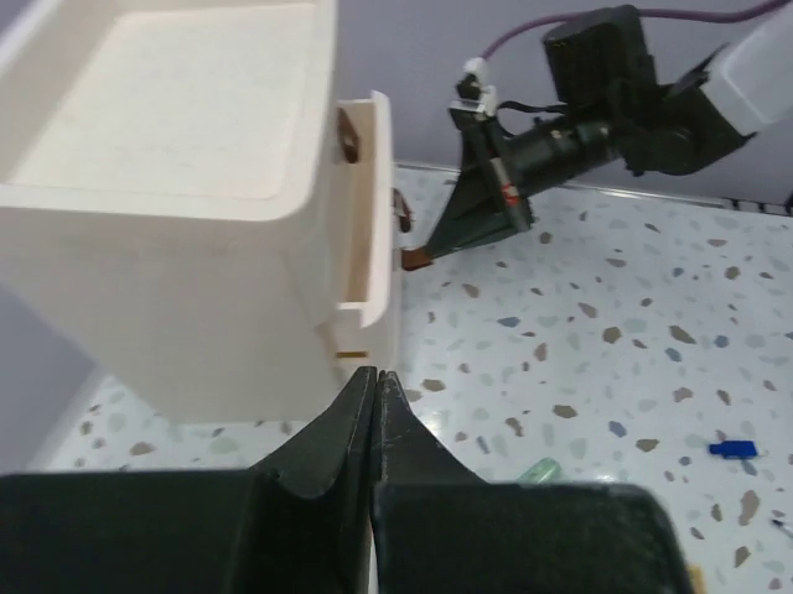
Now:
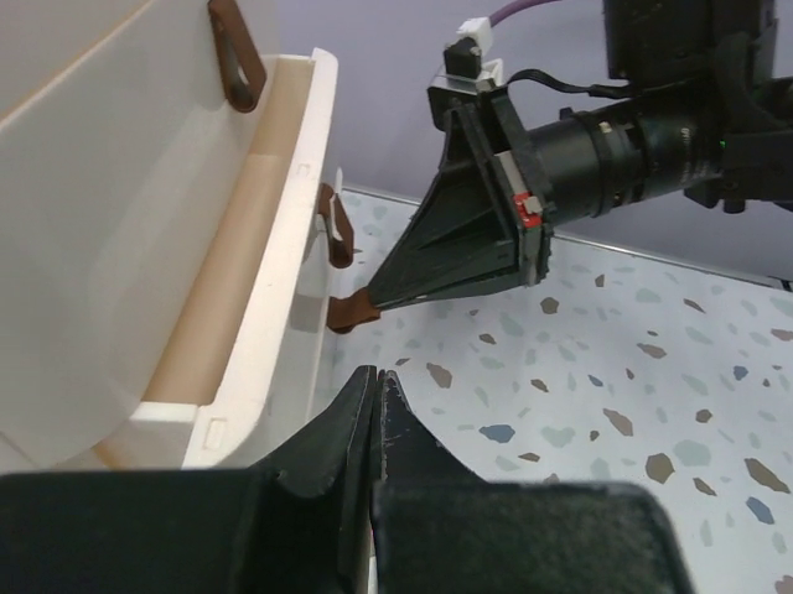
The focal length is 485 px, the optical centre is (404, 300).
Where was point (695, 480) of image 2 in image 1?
[634, 340]
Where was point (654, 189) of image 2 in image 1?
[592, 165]
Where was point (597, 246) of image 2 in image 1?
[585, 188]
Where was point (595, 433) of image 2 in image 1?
[571, 318]
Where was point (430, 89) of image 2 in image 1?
[450, 109]
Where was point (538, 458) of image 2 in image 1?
[534, 334]
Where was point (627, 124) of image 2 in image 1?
[568, 130]
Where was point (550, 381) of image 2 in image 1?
[543, 288]
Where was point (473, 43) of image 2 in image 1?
[474, 79]
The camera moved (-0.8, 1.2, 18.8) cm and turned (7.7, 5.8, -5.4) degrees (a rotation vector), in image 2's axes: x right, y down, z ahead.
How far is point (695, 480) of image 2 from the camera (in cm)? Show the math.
Match in image 1: (634, 340)
Lens distortion: small
Corrected for the turn = (634, 340) rotated by (-7.7, -5.8, 5.4) degrees = (573, 423)
Parallax in x = 573 - 695 = -122 px
Pixels from centre = 573 - 404 = 169 px
Depth = (focal length × move right - pixels from centre × move ahead) / parallax = (485 × (-0.8) - 169 × 18.8) / (-122) = (-388 - 3177.2) / (-122) = -3565.2 / (-122) = 29.2 cm
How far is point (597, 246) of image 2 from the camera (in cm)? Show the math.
Match in image 1: (585, 188)
Lens distortion: small
Corrected for the turn = (585, 188) rotated by (-7.7, -5.8, 5.4) degrees = (534, 272)
Parallax in x = 534 - 597 = -63 px
Pixels from centre = 534 - 404 = 130 px
Depth = (focal length × move right - pixels from centre × move ahead) / parallax = (485 × (-0.8) - 130 × 18.8) / (-63) = (-388 - 2444) / (-63) = -2832 / (-63) = 45.0 cm
